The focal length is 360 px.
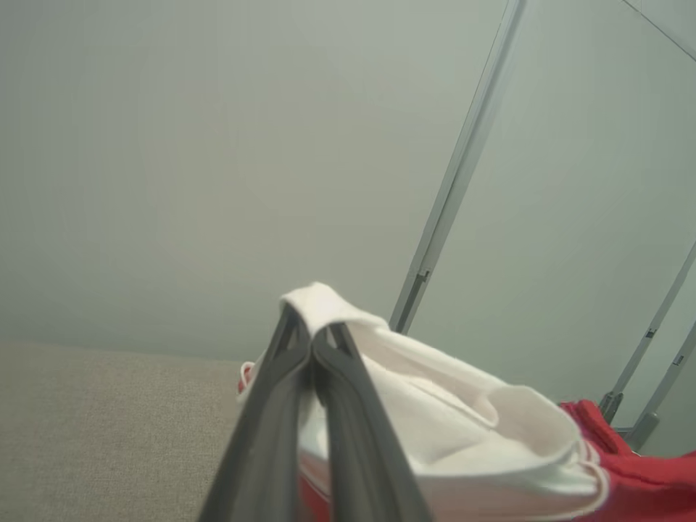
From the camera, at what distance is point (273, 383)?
7.2 cm

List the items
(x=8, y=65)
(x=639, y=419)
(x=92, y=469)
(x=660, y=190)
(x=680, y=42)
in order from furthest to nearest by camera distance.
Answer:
1. (x=639, y=419)
2. (x=660, y=190)
3. (x=680, y=42)
4. (x=8, y=65)
5. (x=92, y=469)

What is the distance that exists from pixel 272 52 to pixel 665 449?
5.172ft

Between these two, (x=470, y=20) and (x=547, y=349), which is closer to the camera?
(x=470, y=20)

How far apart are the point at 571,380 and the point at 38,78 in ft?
5.095

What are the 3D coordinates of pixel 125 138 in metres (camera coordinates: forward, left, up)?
(0.566, 0.370, 0.206)

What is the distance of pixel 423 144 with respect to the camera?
0.781 m

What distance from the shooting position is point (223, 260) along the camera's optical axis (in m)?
0.690

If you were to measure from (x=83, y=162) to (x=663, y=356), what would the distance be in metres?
1.672

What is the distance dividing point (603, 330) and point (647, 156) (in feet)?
1.745

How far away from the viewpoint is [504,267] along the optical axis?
0.964 metres

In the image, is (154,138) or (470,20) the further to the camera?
(470,20)

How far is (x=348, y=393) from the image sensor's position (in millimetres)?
71

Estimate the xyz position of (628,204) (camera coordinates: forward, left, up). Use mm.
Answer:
(1040, -774, 155)

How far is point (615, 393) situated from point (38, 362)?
1623 millimetres

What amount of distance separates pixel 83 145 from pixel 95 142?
1.9cm

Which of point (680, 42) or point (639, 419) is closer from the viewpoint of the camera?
point (680, 42)

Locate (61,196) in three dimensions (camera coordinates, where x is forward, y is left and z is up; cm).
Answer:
(55.4, 48.1, 11.1)

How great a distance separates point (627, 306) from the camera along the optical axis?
1.176m

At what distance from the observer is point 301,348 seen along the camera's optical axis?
0.082 meters

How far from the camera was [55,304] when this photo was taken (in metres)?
0.597

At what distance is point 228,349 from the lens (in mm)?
747

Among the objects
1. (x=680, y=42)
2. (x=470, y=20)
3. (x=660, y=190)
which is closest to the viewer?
(x=470, y=20)
